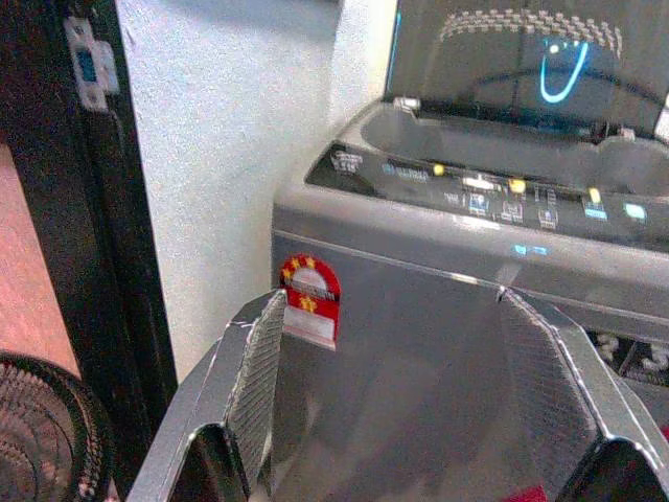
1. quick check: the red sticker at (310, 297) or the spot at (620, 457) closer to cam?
spot at (620, 457)
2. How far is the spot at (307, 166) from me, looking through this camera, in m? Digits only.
0.43
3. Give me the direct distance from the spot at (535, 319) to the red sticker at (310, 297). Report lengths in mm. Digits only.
346
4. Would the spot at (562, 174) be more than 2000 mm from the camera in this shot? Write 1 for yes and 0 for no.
0
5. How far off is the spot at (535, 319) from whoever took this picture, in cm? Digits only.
9
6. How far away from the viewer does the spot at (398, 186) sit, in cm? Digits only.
41
